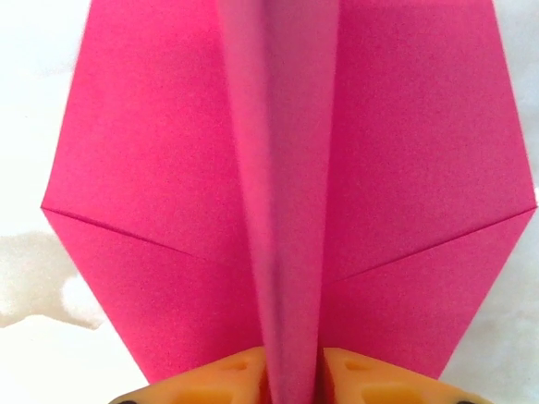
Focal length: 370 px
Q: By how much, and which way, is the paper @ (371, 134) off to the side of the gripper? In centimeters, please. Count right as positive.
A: 1.6
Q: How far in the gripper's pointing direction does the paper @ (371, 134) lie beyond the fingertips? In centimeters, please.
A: 1.0
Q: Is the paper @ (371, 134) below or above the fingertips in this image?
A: above
